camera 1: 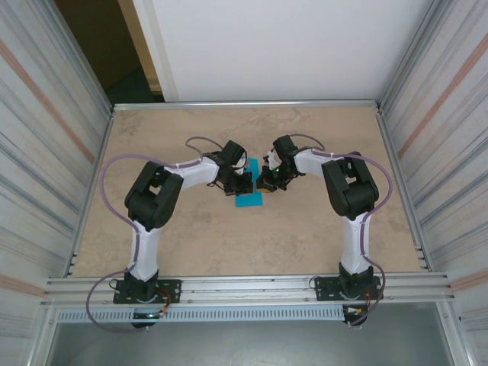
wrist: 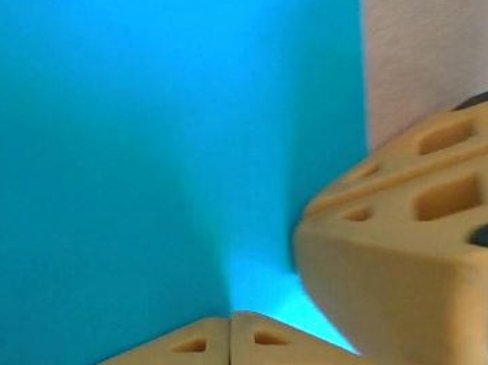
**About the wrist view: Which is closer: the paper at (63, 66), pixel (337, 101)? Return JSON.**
{"answer": "paper at (63, 66)"}

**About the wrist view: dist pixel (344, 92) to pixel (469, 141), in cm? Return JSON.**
{"answer_cm": 2.2}

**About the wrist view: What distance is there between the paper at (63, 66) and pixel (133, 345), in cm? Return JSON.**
{"answer_cm": 4.3}

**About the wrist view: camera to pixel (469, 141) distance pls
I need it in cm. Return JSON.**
{"answer_cm": 8.5}

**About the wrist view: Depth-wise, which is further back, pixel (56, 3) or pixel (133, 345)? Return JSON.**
{"answer": "pixel (133, 345)"}

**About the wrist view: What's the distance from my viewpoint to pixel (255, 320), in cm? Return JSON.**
{"answer_cm": 8.9}

